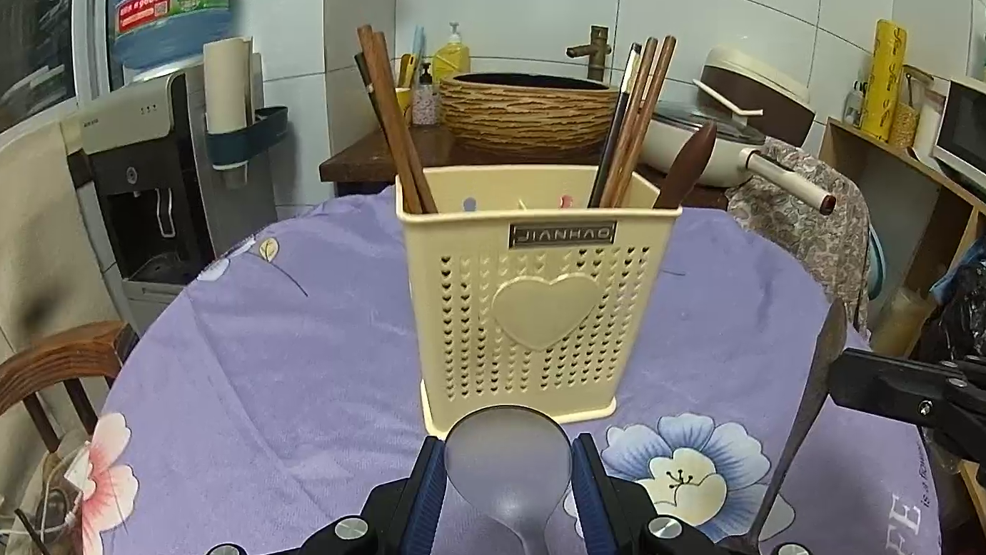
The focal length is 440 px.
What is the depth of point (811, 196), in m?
0.559
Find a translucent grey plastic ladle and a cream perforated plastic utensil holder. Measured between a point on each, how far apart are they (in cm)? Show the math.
Translucent grey plastic ladle: pixel (505, 457), depth ≈ 12.2 cm
Cream perforated plastic utensil holder: pixel (529, 296), depth ≈ 22.0 cm
Difference across the image ≈ 5.5 cm
Depth difference = 22.0 - 12.2 = 9.8 cm
Total distance = sqrt(difference across the image^2 + depth difference^2) = sqrt(5.5^2 + 9.8^2) = 11.2 cm
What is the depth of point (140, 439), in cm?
23.9
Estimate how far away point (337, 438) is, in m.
0.270
